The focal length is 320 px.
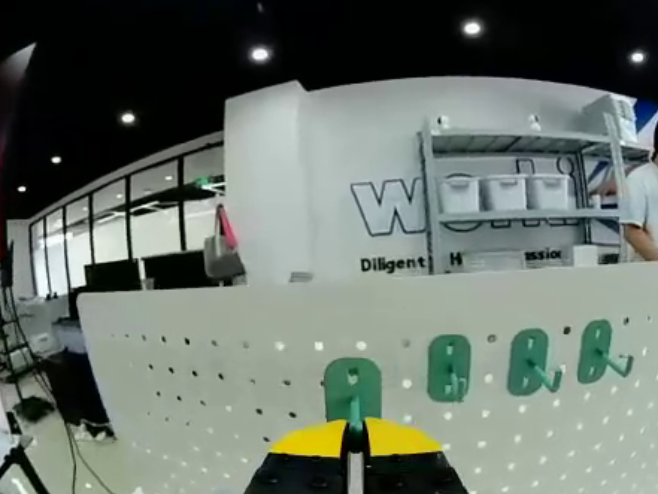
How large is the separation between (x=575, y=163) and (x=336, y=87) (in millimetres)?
2283

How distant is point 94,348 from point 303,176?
2.34 meters

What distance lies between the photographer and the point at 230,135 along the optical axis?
102.74 inches

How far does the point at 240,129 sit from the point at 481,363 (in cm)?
280.7

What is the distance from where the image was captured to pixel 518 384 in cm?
15.4

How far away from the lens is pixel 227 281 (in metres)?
2.55

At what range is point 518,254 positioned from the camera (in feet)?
5.93

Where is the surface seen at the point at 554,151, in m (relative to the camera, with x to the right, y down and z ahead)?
(1.869, -0.861, 2.085)

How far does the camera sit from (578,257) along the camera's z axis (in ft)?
5.63

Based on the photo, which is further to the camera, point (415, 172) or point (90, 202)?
point (90, 202)

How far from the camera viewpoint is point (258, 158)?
2.54 meters

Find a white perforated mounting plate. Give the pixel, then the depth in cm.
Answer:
(217, 367), 20.5 cm

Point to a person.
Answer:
[657,203]

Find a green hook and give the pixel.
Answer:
(352, 390)

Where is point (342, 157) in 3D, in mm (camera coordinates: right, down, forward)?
(107, -771, 2637)

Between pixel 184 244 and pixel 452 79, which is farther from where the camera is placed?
pixel 184 244

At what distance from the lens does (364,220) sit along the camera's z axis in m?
2.60

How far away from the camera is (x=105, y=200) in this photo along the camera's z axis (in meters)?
3.98

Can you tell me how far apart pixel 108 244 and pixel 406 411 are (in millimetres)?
5120

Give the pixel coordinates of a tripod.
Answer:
(27,467)

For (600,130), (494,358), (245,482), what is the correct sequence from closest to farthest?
(494,358) → (245,482) → (600,130)
